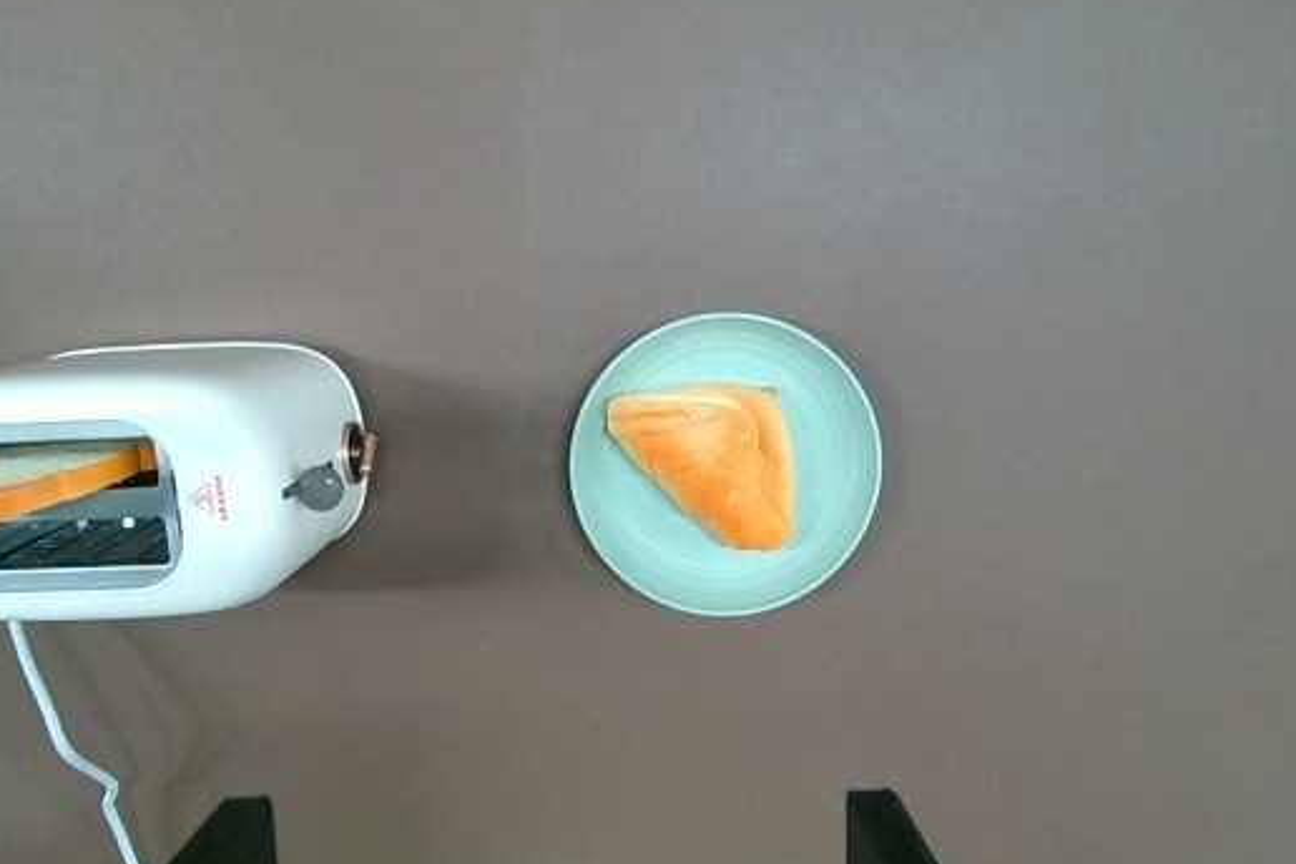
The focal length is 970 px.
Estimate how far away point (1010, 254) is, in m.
0.604
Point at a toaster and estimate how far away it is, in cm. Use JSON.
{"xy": [249, 486], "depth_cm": 48.7}
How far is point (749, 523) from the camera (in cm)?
60.9
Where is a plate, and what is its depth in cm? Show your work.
Location: (646, 538)
Edge pixels: (571, 463), (880, 463)
Size in the image = 880 - 571 = 309 px
Physical size ≈ 19.7 cm
Distance = focal length * physical size / size in the image = 970 * 19.7 / 309 = 61.8 cm
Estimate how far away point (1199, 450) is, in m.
0.623
